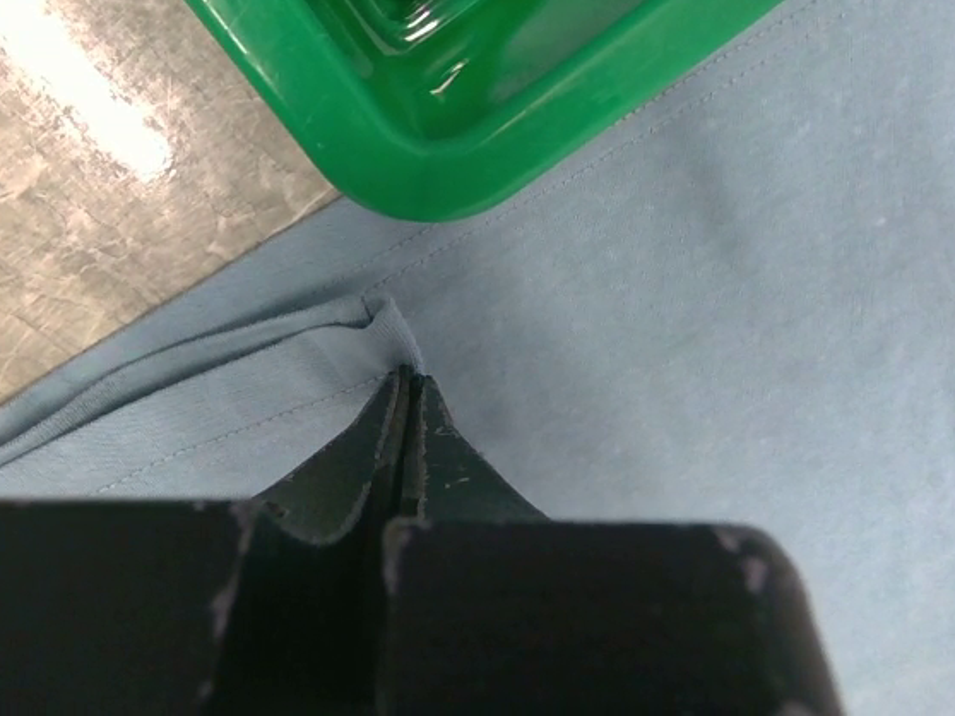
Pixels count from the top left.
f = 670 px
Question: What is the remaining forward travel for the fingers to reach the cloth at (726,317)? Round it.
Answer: 4 centimetres.

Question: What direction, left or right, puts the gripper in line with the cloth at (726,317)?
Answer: Right.

